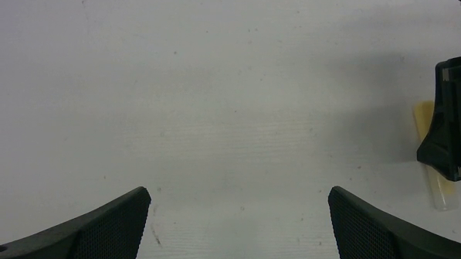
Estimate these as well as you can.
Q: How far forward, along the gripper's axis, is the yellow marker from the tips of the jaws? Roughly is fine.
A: The yellow marker: 11 centimetres.
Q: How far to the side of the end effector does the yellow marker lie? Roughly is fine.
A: 22 centimetres to the right or so.
